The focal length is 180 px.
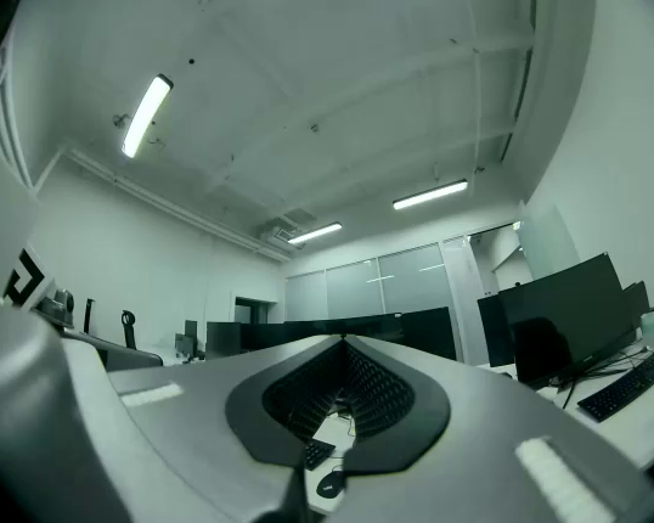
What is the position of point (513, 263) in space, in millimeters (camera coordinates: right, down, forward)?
(3068, 88, 2161)

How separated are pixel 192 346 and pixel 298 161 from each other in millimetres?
2827

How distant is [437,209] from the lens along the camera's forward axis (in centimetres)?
285.1

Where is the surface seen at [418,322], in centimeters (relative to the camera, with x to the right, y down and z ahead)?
(48.9, 34.1, 90.0)

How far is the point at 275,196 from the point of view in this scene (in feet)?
10.789

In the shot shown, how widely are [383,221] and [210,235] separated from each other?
3338mm

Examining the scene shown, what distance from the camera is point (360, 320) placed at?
28.39 inches

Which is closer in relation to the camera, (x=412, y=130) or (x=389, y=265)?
(x=412, y=130)

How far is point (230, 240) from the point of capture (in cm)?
335.3

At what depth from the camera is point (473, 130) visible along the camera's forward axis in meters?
1.796

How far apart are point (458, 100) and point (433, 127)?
521 millimetres

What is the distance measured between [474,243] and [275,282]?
422.1 centimetres

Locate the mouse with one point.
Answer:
(328, 485)

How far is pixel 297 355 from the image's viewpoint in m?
0.086

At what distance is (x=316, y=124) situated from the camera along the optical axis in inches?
75.91

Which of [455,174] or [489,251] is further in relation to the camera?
[455,174]

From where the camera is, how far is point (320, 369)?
0.294ft

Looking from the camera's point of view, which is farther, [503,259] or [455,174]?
[455,174]
